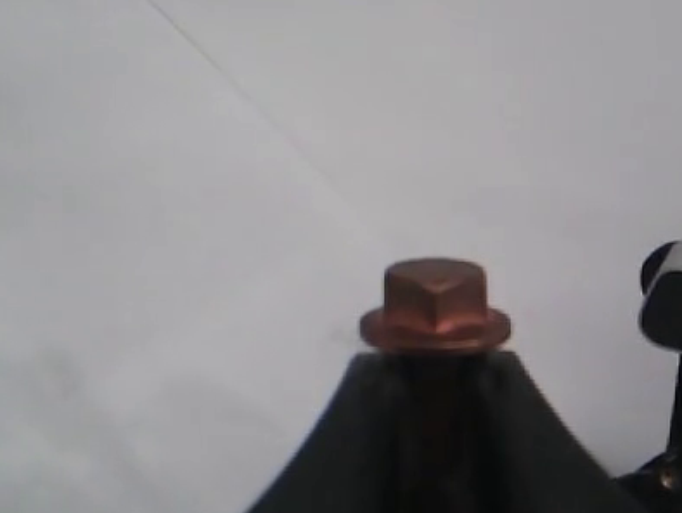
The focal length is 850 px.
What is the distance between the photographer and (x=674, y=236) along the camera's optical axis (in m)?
0.627

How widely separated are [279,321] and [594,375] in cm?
27.7

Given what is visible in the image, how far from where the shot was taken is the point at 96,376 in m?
0.467

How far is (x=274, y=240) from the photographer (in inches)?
25.46

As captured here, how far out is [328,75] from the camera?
0.706 m

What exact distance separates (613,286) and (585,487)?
613 mm

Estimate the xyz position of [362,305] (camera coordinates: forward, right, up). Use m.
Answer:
(0.663, 0.017, -0.038)

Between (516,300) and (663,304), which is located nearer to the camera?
(663,304)

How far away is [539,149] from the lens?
2.129 ft

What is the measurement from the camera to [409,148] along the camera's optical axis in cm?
69.7

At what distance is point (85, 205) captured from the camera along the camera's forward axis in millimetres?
545

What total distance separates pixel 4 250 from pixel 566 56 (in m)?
0.397

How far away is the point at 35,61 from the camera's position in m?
0.607

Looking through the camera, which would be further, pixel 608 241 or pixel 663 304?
pixel 608 241

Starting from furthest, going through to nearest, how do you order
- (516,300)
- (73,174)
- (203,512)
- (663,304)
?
1. (516,300)
2. (73,174)
3. (203,512)
4. (663,304)

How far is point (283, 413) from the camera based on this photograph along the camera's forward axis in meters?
0.536

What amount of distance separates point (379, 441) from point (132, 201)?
0.503 meters

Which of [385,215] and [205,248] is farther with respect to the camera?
[385,215]

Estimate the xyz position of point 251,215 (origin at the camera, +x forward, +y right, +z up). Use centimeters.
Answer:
(64.9, -6.6, 3.1)

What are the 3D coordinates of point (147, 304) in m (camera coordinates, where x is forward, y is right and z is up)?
(0.523, -0.112, -0.027)

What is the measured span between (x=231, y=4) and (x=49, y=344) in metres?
0.369

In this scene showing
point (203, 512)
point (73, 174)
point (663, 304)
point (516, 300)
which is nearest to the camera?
point (663, 304)

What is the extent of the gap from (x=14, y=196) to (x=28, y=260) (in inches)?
1.83
